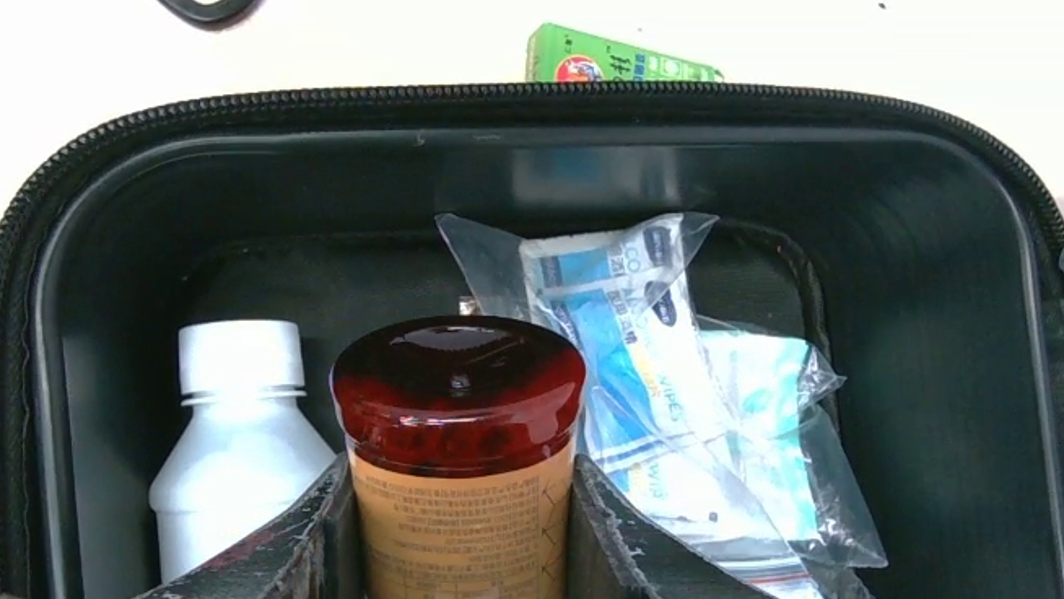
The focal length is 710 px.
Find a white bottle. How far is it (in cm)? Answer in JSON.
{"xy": [252, 453], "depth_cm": 15.8}
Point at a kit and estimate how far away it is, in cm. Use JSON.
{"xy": [243, 207], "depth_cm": 16.4}
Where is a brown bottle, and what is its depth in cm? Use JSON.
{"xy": [453, 386], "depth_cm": 11.3}
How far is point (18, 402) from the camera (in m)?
0.114
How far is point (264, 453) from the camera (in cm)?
15.9
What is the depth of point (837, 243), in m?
0.215
